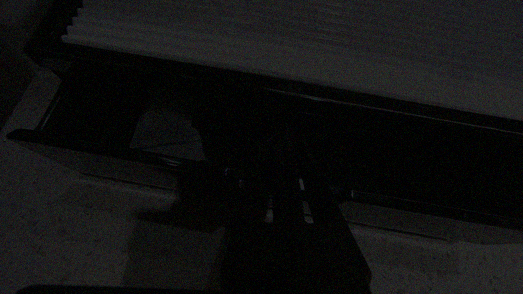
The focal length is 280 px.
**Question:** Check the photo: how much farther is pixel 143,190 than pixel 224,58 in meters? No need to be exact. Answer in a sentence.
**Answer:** Depth difference is 0.04 meters.

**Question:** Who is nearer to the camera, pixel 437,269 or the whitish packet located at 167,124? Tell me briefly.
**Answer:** The whitish packet located at 167,124, it seems.

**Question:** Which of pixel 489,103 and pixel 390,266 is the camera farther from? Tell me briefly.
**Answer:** Looks like pixel 390,266.

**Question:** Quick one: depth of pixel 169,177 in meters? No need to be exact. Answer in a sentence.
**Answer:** It's 0.11 meters away.

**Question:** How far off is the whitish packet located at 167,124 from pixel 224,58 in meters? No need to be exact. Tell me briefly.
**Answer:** Close to 0.04 meters.

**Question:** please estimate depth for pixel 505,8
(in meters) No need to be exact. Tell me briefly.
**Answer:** About 0.12 meters.

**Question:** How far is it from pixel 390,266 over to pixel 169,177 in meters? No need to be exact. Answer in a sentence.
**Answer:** It's about 0.12 meters.

